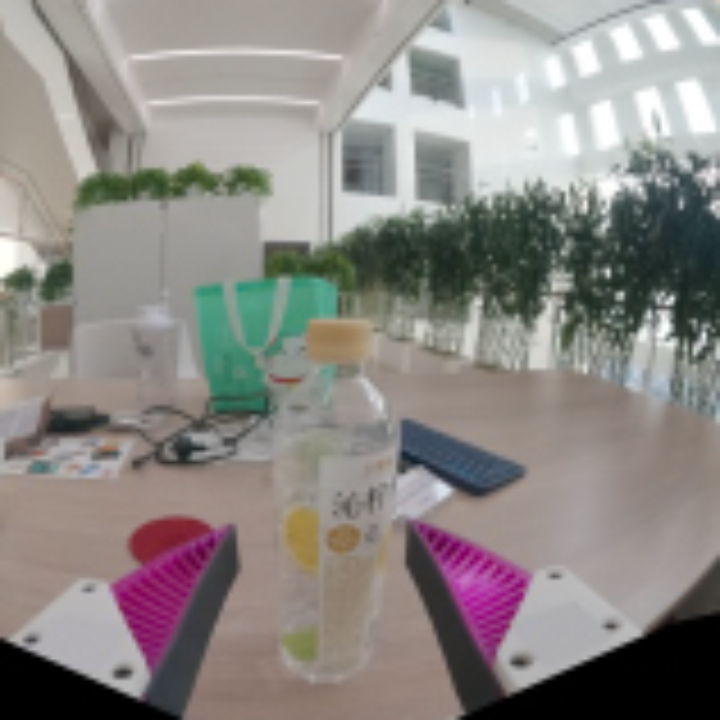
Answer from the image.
Measured from the camera, the spot at pixel 221,175 is 2.96 meters away.
The distance between the camera and the spot at pixel 97,307 comes out to 2.61 meters.
Of the spot at pixel 280,70 and the spot at pixel 444,344, the camera is closer to the spot at pixel 444,344.
Along the camera's viewing axis, the spot at pixel 111,248 is 2.59 meters out.
The estimated depth of the spot at pixel 266,366 from the camera is 0.72 meters.
The spot at pixel 508,403 lies at roughly 0.88 meters from the camera.
